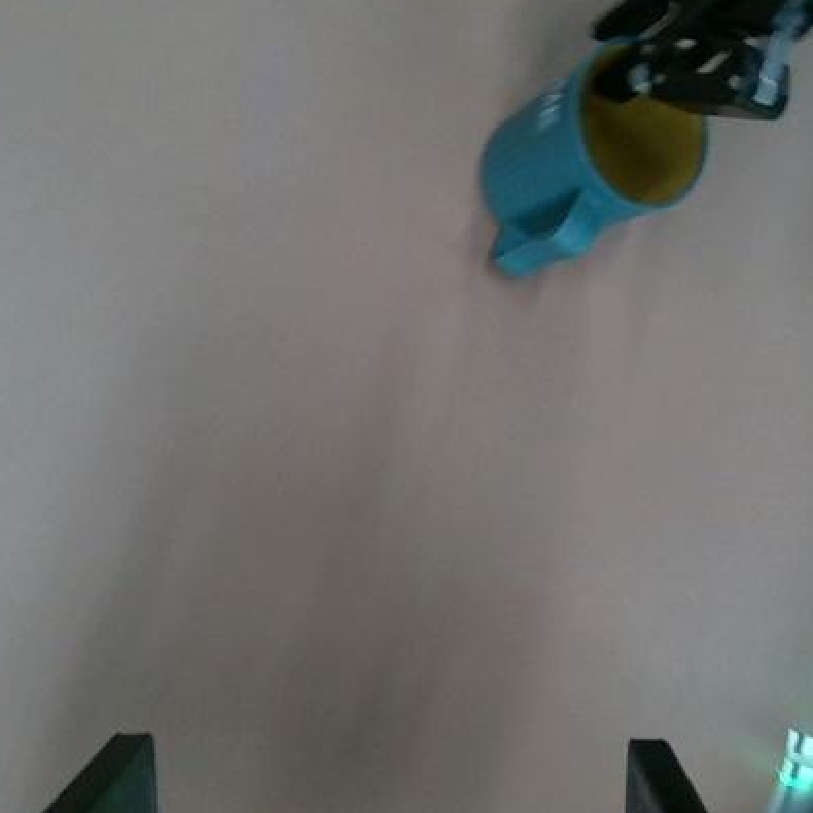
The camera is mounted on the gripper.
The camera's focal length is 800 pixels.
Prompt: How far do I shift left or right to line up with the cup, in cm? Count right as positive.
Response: +7.0

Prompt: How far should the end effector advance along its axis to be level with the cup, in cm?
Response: 22.2

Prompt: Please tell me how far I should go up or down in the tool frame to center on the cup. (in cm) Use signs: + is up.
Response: +17.6

